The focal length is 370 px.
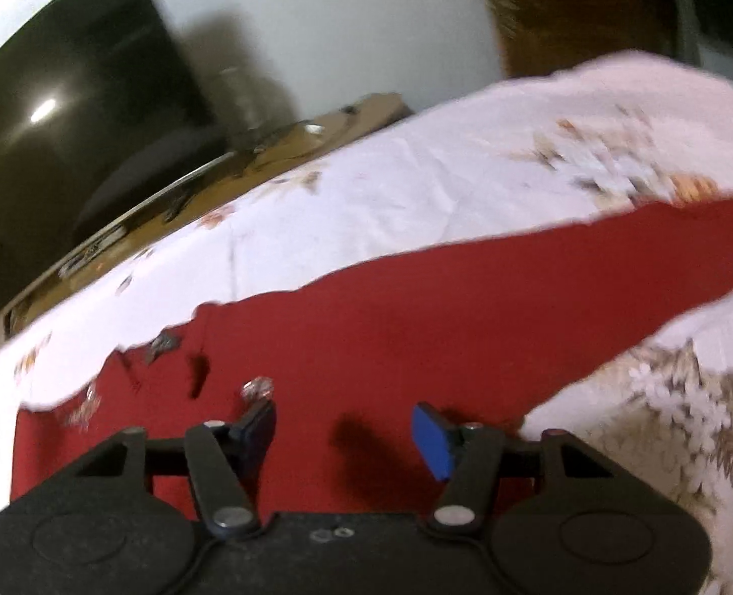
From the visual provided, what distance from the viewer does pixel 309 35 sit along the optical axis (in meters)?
0.956

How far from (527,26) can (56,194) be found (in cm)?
155.3

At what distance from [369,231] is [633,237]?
235mm

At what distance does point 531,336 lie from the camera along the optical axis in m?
0.203

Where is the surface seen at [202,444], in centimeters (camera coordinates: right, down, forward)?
(-3.9, 3.5, 7.8)

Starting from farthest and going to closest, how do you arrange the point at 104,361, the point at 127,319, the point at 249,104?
the point at 249,104, the point at 127,319, the point at 104,361

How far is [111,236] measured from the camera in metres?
0.911

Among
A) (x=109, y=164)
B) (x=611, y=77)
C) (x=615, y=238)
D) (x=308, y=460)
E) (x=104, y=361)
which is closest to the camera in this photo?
(x=308, y=460)

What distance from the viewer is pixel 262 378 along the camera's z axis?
238mm

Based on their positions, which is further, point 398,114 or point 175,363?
point 398,114

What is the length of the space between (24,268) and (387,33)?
4.582 ft

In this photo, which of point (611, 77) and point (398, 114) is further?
point (398, 114)

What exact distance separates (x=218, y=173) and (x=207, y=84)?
26.0cm

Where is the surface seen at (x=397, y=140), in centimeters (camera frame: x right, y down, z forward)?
(4.6, -22.3, 50.3)

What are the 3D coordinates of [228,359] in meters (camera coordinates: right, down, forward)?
(-0.101, 0.045, 0.262)

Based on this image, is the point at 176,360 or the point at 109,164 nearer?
the point at 176,360

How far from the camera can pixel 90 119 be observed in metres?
0.692

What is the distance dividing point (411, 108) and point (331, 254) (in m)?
1.053

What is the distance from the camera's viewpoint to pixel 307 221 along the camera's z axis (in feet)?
1.321

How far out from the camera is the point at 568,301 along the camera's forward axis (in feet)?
0.703

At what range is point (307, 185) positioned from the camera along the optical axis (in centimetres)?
47.5

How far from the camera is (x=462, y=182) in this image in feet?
1.214

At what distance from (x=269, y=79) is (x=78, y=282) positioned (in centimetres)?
85.5
